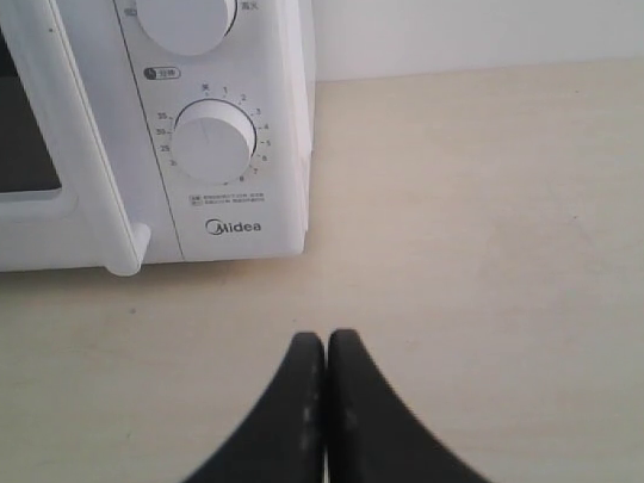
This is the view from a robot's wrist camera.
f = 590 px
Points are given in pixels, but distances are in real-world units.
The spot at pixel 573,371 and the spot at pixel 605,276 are 0.087 meters apart.
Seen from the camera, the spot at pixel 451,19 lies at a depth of 0.615 meters.
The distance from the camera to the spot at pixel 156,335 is 0.359 meters.
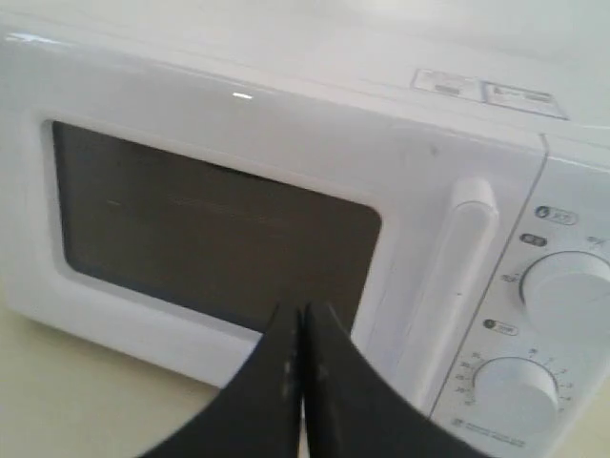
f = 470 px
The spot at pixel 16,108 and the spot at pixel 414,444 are 0.319 meters apart.
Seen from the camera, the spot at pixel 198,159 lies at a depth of 0.283 meters.
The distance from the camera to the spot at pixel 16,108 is 0.297 meters.
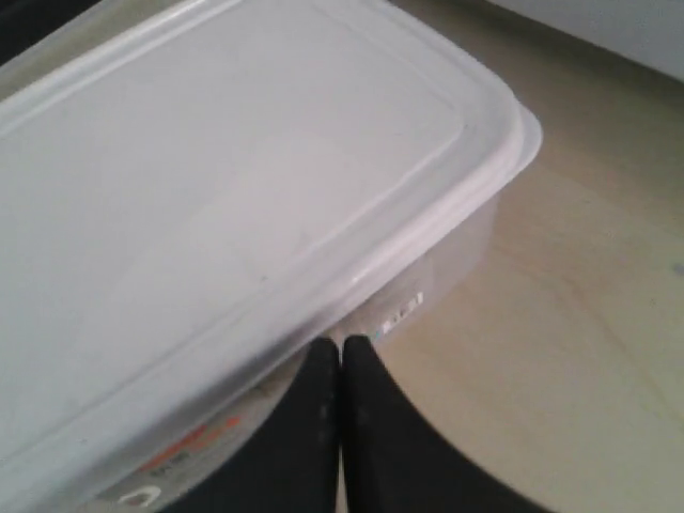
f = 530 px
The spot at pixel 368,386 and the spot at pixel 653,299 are 0.116 meters apart.
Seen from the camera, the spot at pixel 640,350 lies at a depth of 0.156 meters.
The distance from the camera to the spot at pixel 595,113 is 0.211 meters.
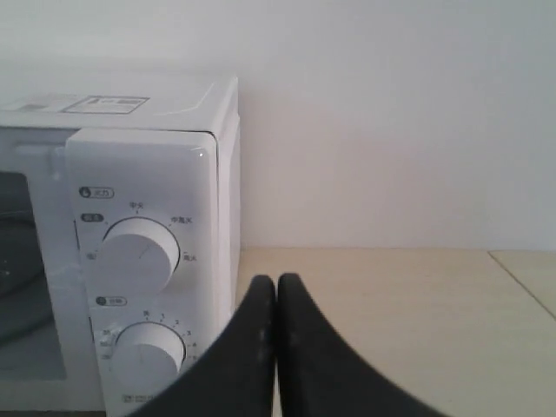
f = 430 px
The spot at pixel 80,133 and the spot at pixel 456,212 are 0.537 meters apart.
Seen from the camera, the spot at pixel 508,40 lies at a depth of 0.530 meters.
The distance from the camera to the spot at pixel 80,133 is 0.245 meters.
